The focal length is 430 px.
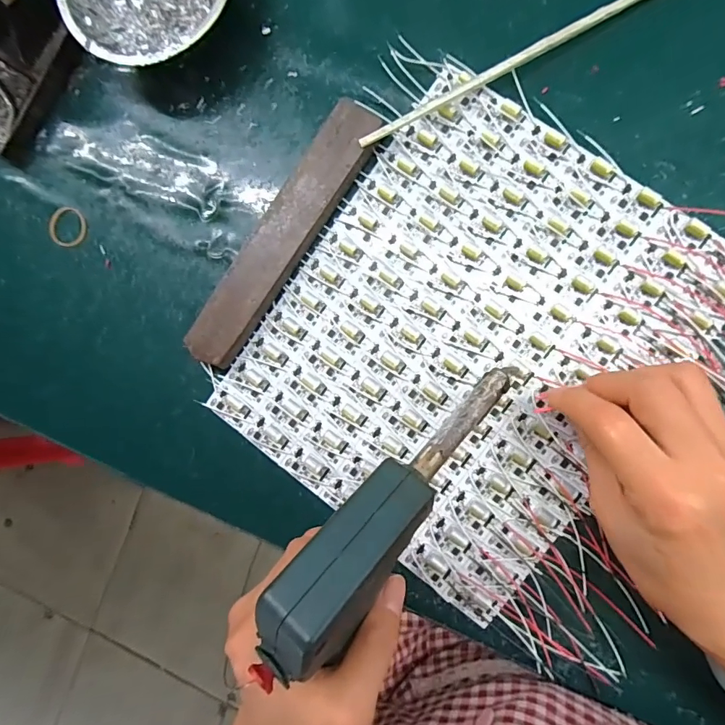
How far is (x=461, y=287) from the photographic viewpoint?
29.0 centimetres

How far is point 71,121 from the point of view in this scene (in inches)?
13.11

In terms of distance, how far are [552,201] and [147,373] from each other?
30.6 centimetres

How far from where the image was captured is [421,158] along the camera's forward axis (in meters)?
0.295

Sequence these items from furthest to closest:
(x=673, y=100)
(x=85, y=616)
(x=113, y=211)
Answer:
1. (x=85, y=616)
2. (x=113, y=211)
3. (x=673, y=100)

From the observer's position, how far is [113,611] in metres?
1.108

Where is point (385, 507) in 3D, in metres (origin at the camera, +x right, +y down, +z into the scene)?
(0.009, 0.060, 0.178)

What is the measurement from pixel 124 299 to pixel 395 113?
0.782 feet

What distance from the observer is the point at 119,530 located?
1106mm

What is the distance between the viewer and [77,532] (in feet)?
3.760

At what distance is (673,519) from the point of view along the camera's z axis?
18.4 cm

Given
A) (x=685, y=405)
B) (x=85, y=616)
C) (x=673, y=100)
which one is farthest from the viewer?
(x=85, y=616)

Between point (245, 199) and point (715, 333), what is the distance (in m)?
0.322

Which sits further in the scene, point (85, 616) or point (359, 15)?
point (85, 616)

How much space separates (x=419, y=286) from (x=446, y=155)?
9.0 centimetres

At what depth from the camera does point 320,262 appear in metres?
0.304

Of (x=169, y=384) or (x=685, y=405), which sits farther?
(x=169, y=384)

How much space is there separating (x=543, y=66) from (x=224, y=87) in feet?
0.730

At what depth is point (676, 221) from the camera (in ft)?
0.898

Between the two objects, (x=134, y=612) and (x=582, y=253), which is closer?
(x=582, y=253)

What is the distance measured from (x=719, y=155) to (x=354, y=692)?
14.43 inches

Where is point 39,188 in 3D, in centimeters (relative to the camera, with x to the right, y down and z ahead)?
(-24.8, -13.4, 33.3)

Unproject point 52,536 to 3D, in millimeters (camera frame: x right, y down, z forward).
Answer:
(-811, 455, 1133)
